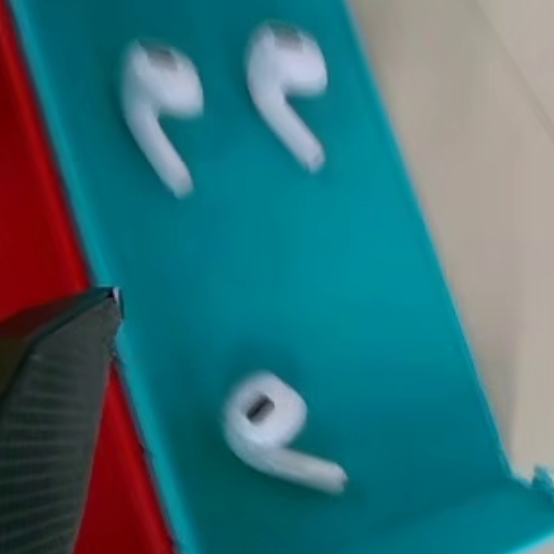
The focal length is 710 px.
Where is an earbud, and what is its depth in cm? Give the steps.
Location: (266, 413)
Edge pixels: (234, 391), (334, 491)
Size in pixels = √((334 - 234)² + (491 - 391)²) = 141 px
Actual size ≈ 3.8 cm
Depth = focal length × actual size / size in pixels = 710 × 3.8 / 141 = 19.1 cm
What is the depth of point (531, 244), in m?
0.232
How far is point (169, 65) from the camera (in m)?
0.192
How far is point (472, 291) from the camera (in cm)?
22.6
